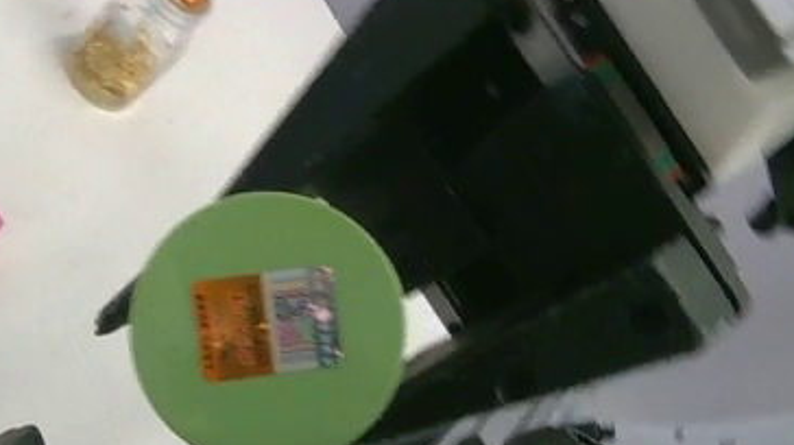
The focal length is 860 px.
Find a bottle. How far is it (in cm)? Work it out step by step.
Position in the image: (131, 44)
Edges: (108, 2), (170, 64)
Size in the image = √((170 - 108)² + (64 - 2)²) = 88 px
Actual size ≈ 4.8 cm
Distance = focal length × actual size / size in the image = 860 × 4.8 / 88 = 46.9 cm
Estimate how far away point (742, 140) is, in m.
0.165
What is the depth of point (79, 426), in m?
0.446
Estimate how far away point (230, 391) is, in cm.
15.2
